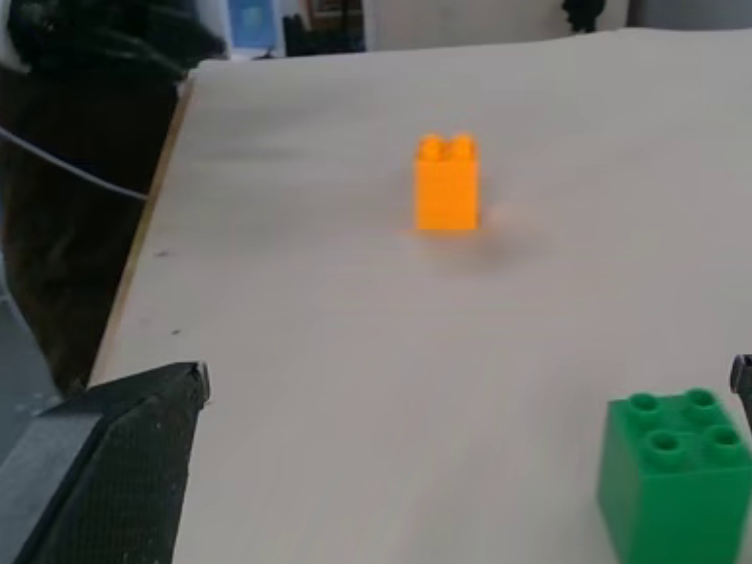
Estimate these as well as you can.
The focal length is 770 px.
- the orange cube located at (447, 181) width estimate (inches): 1.3
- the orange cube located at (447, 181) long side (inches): 1.9
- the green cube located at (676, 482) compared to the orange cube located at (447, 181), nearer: green cube
